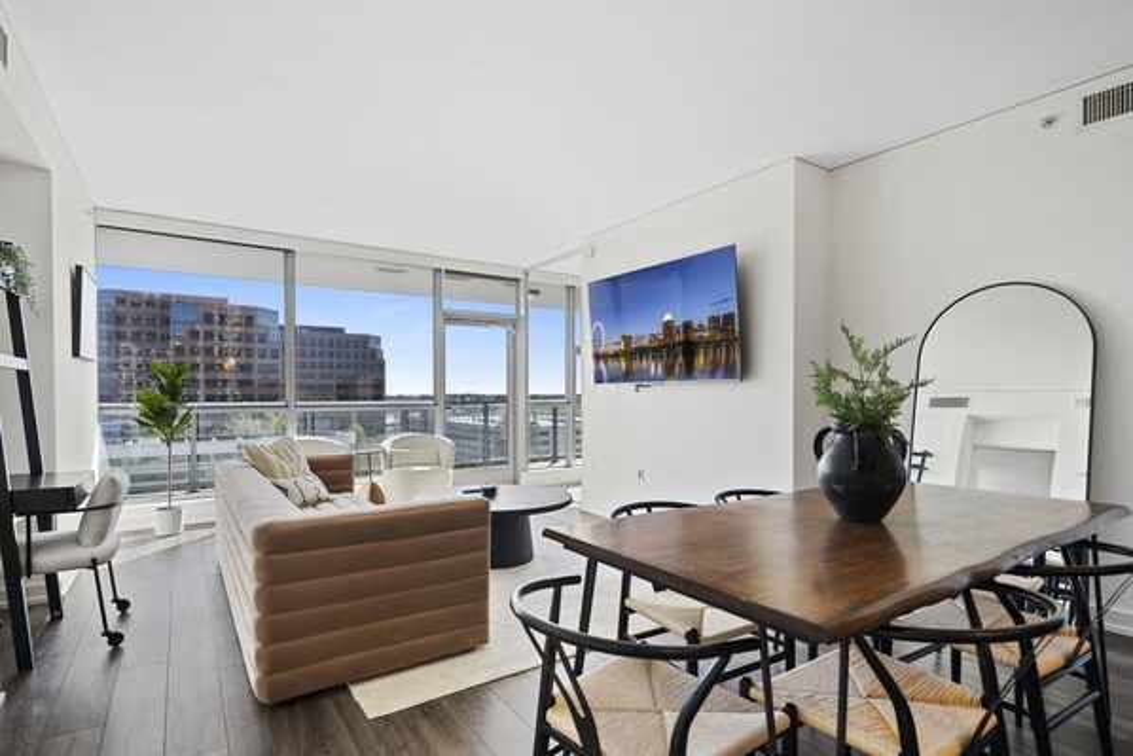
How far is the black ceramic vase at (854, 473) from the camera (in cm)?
185.4
